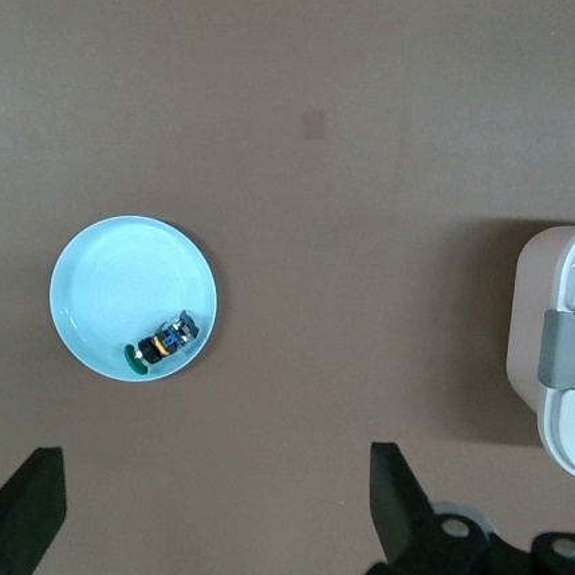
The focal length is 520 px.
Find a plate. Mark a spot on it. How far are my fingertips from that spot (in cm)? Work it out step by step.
Where the fingertips would meet: pixel (221, 455), depth ≈ 16.4 cm
Plate: pixel (132, 272), depth ≈ 57.8 cm
Ahead = object depth - fingertip depth = 57.8 - 16.4 = 41.4 cm
Right of the fingertips ≈ -12.5 cm
Down from the fingertips ≈ -4.7 cm
Distance = √(ahead² + right² + down²) = √(41.4² + (-12.5)² + (-4.7)²) = 43.5 cm
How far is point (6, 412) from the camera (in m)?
0.606
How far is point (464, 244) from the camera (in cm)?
56.1
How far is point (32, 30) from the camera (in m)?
0.553
